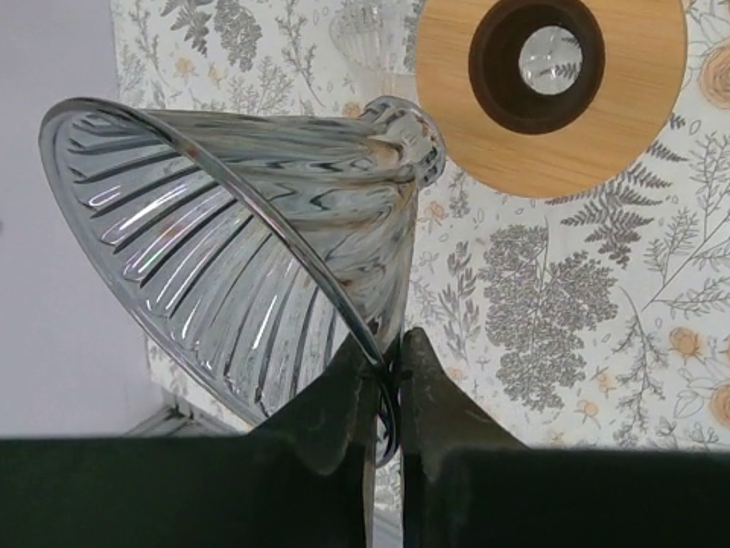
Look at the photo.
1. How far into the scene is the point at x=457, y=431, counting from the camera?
From the look of it, the point at x=457, y=431 is 8.0 cm from the camera.
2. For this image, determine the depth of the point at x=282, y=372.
Measured from the camera, the point at x=282, y=372 is 17.9 cm away.
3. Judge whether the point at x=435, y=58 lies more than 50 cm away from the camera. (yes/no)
No
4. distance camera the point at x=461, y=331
The point at x=461, y=331 sits 49.6 cm from the camera.
